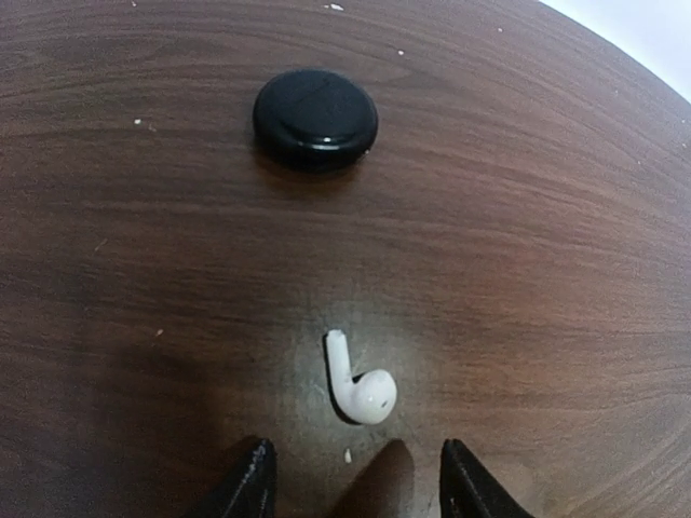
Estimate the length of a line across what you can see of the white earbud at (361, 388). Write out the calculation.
Physical span: about 2.5 cm
Edge pixels: (328, 360), (389, 413)
Span in pixels = sqrt((389 - 328)^2 + (413 - 360)^2) = 81 px
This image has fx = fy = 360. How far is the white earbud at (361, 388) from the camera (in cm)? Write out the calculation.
Depth = focal length * physical span / span in pixels = 360 * 2.5 / 81 = 11.1 cm
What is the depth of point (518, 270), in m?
0.146
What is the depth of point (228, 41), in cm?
15.4
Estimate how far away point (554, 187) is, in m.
0.174
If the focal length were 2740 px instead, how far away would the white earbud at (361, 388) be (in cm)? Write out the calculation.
Depth = focal length * physical span / span in pixels = 2740 * 2.5 / 81 = 84.6 cm
